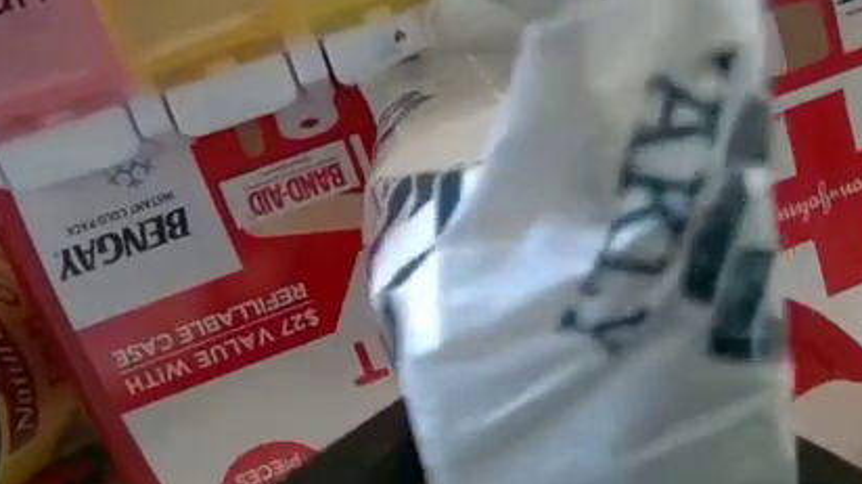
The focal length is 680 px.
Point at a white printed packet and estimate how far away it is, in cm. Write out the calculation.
Position in the image: (574, 227)
Opposite edges: (388, 329), (777, 303)
Size in the image = √((777 - 388)² + (329 - 303)²) = 390 px
Real size ≈ 3.8 cm
Distance from the camera = focal length × real size / size in the image = 680 × 3.8 / 390 = 6.6 cm
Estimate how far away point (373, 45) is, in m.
0.139
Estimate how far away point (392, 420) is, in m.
0.097
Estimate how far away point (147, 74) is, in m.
0.129
